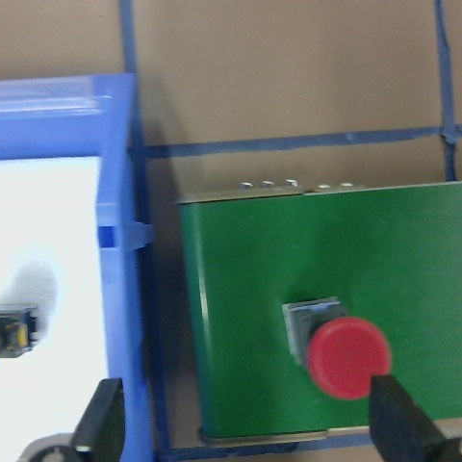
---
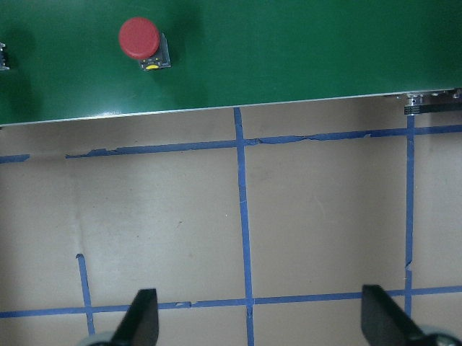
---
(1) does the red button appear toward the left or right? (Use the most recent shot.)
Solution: left
